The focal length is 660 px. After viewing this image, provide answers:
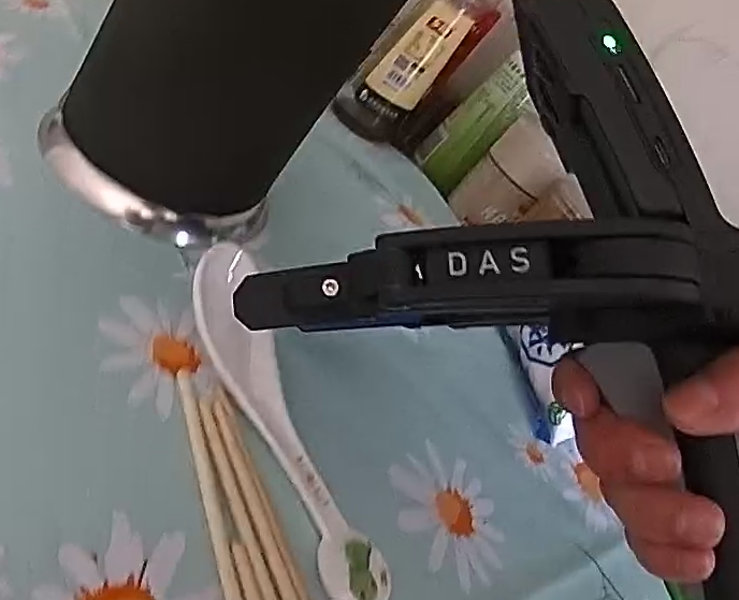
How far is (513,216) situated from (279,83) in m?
0.250

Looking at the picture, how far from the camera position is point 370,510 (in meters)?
0.243

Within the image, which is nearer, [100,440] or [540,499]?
[100,440]

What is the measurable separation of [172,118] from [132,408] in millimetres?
119

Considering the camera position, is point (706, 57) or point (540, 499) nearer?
point (540, 499)

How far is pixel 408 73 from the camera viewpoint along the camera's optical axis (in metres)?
0.477

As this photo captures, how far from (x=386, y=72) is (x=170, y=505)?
0.378 m

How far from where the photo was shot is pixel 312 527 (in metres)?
0.220

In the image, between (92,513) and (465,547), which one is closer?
(92,513)

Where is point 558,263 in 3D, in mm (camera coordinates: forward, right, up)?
(167, 48, 11)

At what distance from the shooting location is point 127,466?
19.1 centimetres

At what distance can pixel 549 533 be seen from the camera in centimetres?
31.0

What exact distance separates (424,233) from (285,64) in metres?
0.116

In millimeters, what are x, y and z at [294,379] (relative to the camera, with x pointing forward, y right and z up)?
(266, -30, -32)

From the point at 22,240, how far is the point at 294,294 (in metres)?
0.109

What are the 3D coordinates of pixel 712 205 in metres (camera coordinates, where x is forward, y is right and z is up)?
(0.167, 0.095, 0.031)

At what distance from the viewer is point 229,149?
27.0 cm

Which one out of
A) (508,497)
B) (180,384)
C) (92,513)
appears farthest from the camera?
(508,497)

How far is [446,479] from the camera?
28.6cm

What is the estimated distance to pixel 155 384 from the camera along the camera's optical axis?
0.221 metres

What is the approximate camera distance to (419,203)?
480 millimetres

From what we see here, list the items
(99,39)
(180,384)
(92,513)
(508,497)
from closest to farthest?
(92,513)
(180,384)
(99,39)
(508,497)

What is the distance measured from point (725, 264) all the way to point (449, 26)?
1.159 ft
